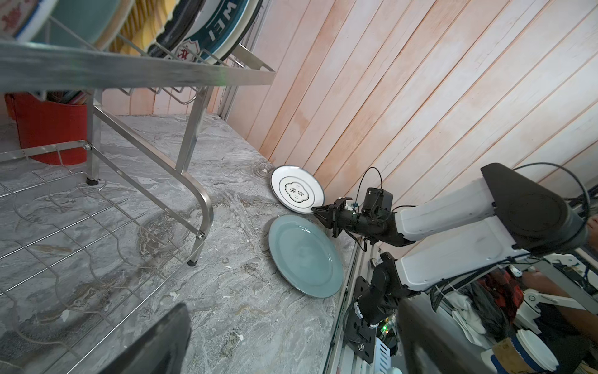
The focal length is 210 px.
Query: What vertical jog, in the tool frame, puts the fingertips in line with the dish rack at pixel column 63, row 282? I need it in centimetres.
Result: Down by 13.4 centimetres
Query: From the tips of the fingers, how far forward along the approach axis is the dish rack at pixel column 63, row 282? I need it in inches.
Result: 5.5 inches
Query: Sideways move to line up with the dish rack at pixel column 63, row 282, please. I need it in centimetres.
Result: Left by 30.0 centimetres
